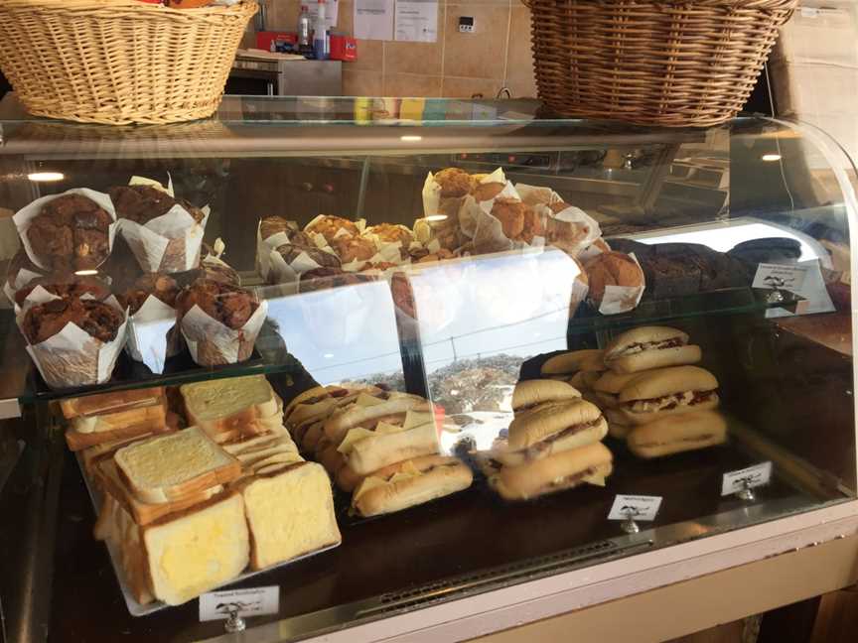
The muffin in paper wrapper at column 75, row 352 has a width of 3.2 inches.
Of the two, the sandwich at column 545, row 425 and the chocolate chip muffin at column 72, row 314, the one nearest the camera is the chocolate chip muffin.
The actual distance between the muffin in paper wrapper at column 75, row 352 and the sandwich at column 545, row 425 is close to 22.8 inches.
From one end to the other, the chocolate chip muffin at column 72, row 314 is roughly 3.5 inches.
